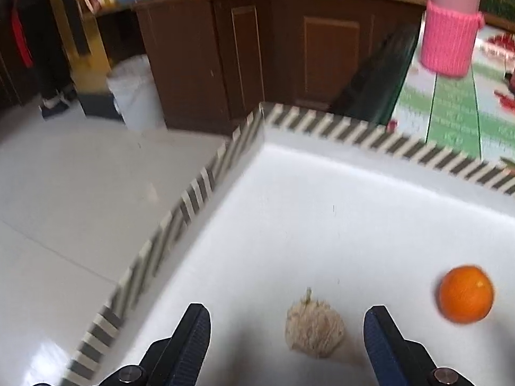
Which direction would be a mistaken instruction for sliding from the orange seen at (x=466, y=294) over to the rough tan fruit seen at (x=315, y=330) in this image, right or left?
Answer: right
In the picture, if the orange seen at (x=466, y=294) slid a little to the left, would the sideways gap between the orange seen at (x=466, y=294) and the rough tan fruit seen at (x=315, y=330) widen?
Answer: no
